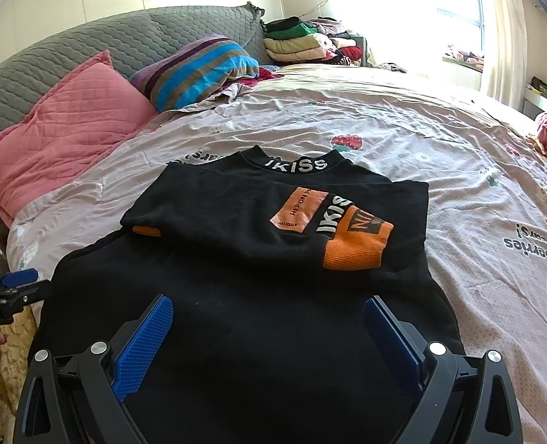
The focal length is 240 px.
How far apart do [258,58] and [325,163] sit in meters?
1.650

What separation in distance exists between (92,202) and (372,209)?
484mm

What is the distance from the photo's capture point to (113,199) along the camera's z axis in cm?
36.2

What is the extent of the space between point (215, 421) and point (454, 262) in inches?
10.27

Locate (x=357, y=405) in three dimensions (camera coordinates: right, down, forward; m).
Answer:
(0.051, 0.108, 0.102)

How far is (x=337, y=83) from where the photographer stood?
851 mm

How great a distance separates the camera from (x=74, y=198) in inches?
15.74

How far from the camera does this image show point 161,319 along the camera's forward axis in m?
0.097

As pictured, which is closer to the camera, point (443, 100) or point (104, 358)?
point (104, 358)

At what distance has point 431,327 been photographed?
0.478ft

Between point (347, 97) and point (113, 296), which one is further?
point (347, 97)

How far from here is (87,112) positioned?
0.548m

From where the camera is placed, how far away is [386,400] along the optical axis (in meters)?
0.101

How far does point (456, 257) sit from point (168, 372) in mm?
292

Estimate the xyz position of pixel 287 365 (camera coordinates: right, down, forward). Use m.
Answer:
(0.010, 0.090, 0.130)

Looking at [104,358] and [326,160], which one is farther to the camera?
[326,160]

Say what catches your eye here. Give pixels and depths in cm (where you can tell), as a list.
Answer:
- pink pillow [65, 133]
- black sweatshirt [270, 307]: 17.7 cm
- black shirt [255, 288]: 19.4 cm
- striped pillow [197, 72]: 73.9 cm
- bed [405, 126]: 45.1 cm

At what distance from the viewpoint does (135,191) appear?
37.2cm
